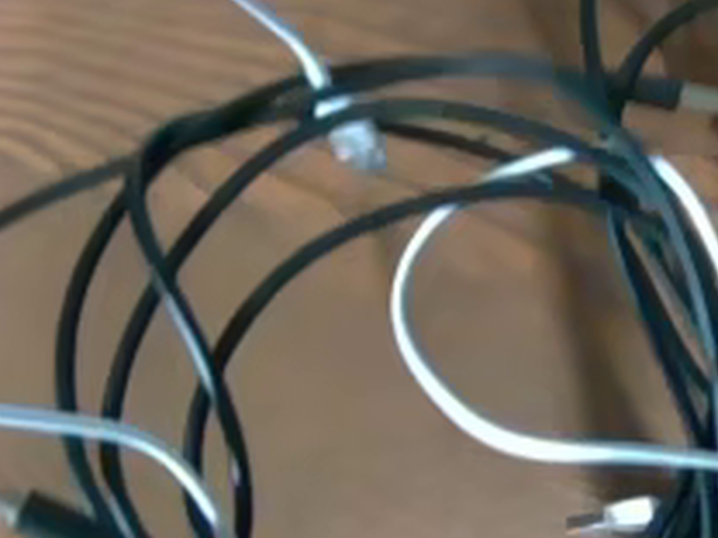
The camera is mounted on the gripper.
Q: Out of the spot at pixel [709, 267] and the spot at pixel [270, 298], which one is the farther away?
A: Probably the spot at pixel [270, 298].
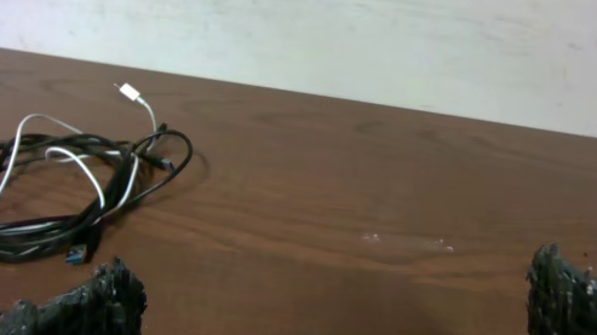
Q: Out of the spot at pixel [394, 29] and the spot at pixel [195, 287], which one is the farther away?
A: Probably the spot at pixel [394, 29].
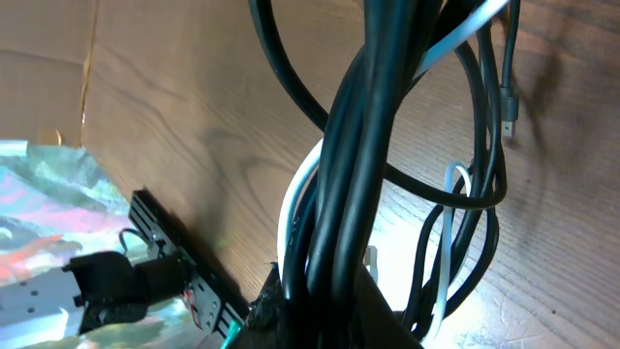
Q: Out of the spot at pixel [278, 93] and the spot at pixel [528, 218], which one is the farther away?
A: Probably the spot at pixel [278, 93].
